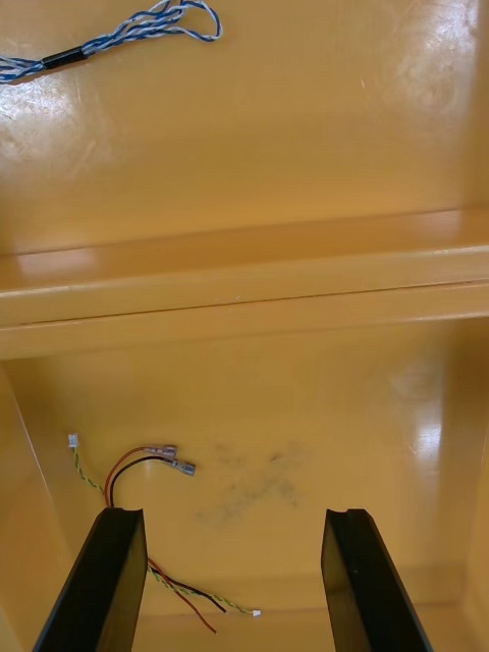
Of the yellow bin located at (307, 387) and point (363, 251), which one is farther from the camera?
the yellow bin located at (307, 387)
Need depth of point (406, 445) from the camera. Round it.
10 inches
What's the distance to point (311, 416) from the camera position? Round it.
10 inches
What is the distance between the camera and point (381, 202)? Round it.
8 inches
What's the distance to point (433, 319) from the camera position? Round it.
6 inches
